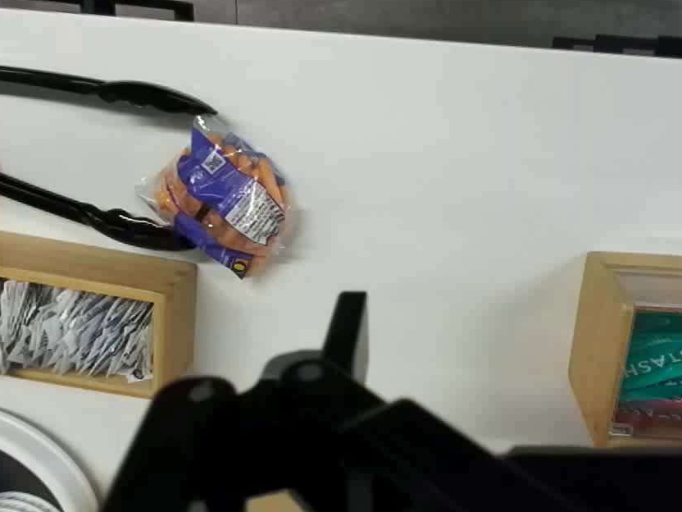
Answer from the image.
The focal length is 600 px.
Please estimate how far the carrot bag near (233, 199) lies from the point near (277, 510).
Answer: Around 28.2 centimetres
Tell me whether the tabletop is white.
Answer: Yes, the tabletop is white.
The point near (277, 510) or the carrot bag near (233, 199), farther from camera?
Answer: The point near (277, 510)
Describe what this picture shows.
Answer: A white table seen from above holds a plastic bag of carrots, black tongs, a wooden box of small packets and another wooden box with colourful packets, with a dark gripper in the foreground.
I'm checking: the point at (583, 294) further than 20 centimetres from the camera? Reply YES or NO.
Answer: YES
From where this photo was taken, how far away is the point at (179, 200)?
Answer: Around 45.9 centimetres
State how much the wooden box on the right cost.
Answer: Can't tell from the photo.
